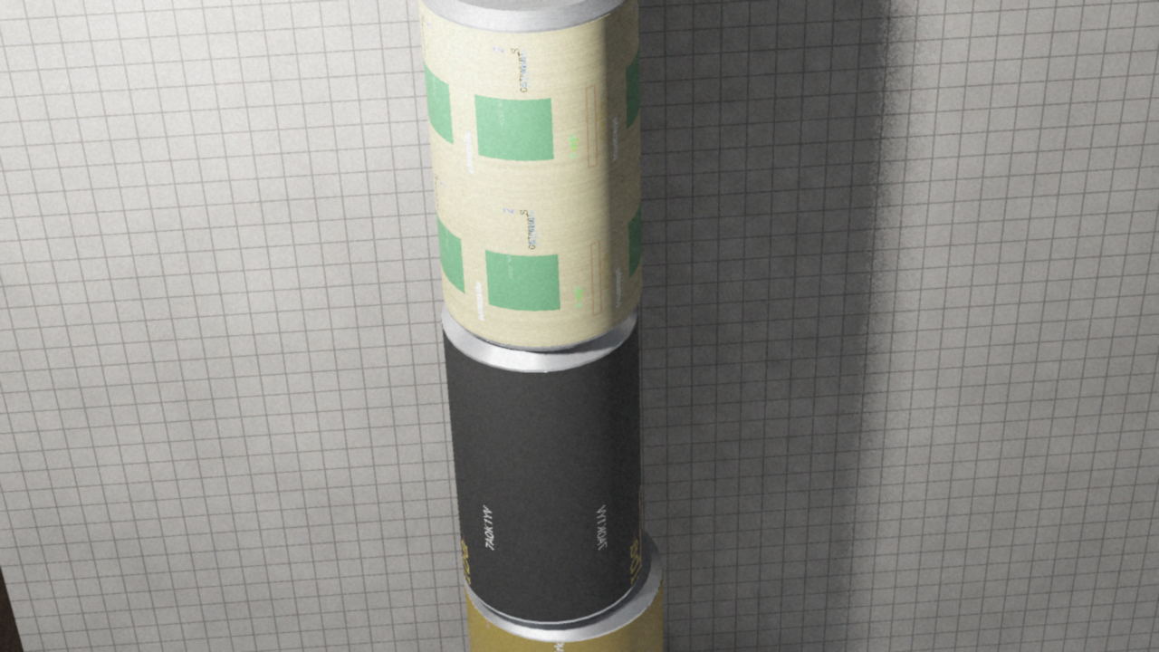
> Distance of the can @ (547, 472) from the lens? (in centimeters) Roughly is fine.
It's about 67 cm away.
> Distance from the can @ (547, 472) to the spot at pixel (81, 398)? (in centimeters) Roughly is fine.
Somewhere around 21 cm.
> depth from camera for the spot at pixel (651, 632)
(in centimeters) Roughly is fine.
Estimated at 74 cm.
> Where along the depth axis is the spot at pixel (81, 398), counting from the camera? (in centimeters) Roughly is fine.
It's 77 cm away.
